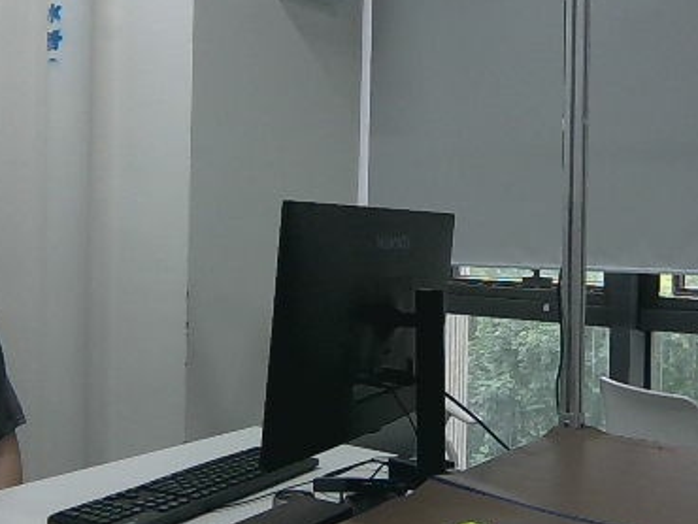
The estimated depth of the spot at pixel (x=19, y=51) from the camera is 2.56 m.
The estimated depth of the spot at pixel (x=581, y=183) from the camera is 1.37 m.
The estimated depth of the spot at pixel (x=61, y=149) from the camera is 2.51 m.
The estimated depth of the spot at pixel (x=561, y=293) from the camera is 1.37 m.
